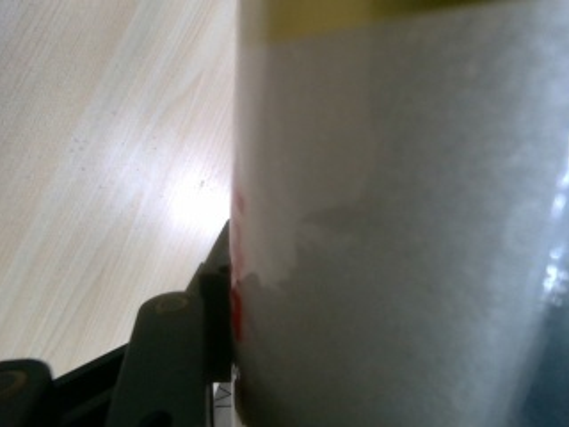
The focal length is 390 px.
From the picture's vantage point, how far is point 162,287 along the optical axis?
310mm

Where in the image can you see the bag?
(427, 223)

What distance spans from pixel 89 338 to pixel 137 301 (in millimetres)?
42

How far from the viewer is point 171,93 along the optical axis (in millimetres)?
237

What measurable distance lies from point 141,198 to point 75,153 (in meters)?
0.061

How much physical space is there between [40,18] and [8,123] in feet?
0.137

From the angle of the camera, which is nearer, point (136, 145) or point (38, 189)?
point (38, 189)

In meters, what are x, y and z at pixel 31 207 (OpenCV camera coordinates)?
(-0.112, -0.003, 0.176)

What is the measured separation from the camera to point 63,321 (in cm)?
22.0

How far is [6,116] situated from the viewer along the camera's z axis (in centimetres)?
15.2

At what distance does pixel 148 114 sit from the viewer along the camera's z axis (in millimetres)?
225

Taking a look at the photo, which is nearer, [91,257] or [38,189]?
[38,189]

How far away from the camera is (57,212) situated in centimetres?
19.0

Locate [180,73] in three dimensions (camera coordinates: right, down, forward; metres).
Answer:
(-0.063, -0.085, 0.239)

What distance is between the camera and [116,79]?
0.638 ft

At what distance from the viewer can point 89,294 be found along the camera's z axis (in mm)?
233

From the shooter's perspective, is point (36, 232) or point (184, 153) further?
point (184, 153)
